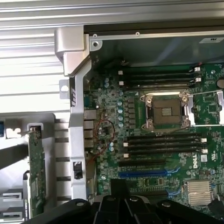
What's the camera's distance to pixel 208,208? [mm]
around 361 mm
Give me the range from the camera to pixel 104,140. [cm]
around 35.8 cm
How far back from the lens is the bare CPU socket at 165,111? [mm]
around 368 mm
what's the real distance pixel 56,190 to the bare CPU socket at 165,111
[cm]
around 27.3 cm
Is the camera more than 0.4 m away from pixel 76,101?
no
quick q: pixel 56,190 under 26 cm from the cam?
no
